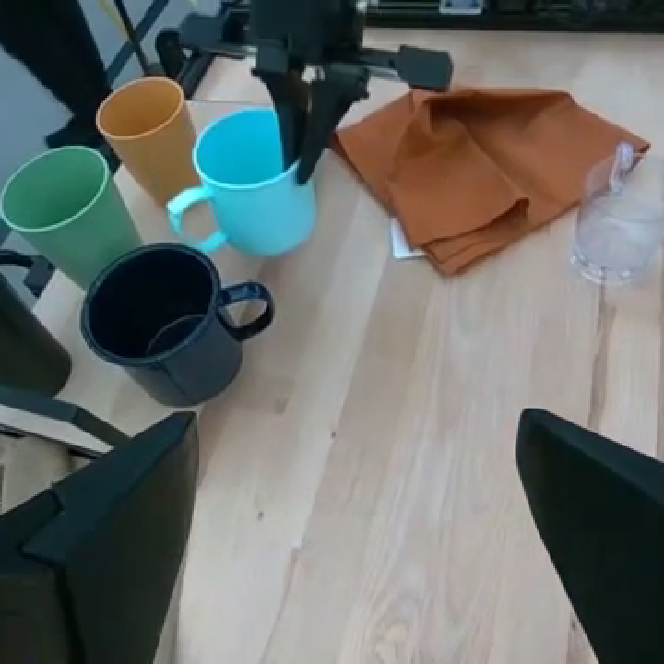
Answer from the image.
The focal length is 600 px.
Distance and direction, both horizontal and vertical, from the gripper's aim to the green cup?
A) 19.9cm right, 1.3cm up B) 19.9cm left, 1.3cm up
B
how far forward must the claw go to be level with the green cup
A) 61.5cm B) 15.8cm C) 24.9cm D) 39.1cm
D
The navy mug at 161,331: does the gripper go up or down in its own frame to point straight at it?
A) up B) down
B
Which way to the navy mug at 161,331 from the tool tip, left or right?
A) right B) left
B
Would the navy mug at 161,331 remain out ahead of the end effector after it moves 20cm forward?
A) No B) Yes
B
